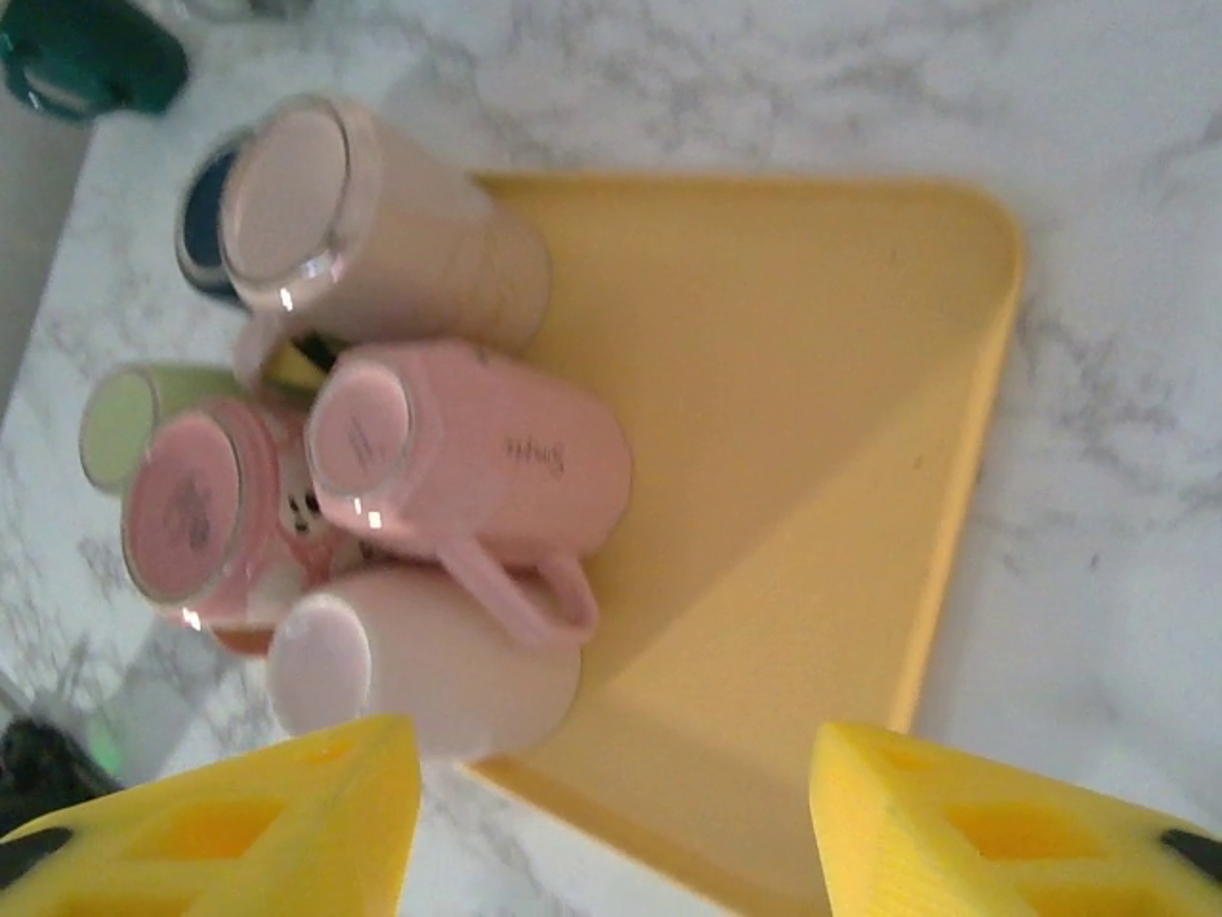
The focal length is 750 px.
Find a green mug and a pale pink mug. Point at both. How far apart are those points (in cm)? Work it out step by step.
Green mug: pixel (83, 58), depth ≈ 48.7 cm
Pale pink mug: pixel (464, 459), depth ≈ 23.3 cm
Difference across the image ≈ 39.9 cm
Depth difference = 48.7 - 23.3 = 25.4 cm
Distance = √(difference across the image² + depth difference²) = √(39.9² + 25.4²) = 47.3 cm
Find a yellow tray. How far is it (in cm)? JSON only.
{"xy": [791, 339], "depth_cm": 29.2}
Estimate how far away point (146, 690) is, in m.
0.46
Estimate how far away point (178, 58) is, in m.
0.53
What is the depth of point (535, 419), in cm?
25.6
